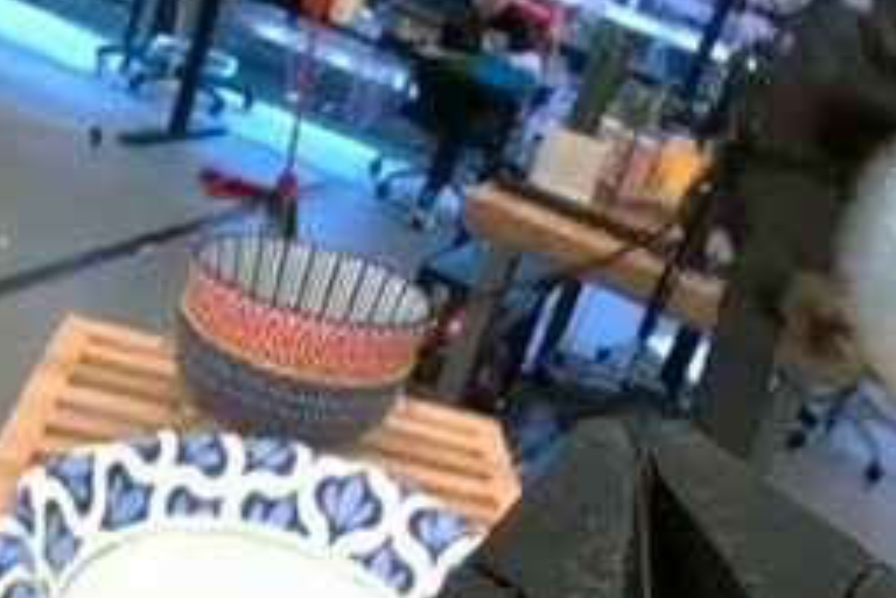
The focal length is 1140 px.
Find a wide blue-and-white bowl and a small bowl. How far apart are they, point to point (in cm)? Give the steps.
Wide blue-and-white bowl: at (197, 564), depth ≈ 42.2 cm
Small bowl: at (299, 316), depth ≈ 52.0 cm
Difference in the image plane ≈ 9.1 cm
Depth difference = 52.0 - 42.2 = 9.8 cm
Distance = √(difference in the image plane² + depth difference²) = √(9.1² + 9.8²) = 13.4 cm
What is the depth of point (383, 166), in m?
5.104
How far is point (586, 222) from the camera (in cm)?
229.9
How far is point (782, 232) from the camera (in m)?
0.477
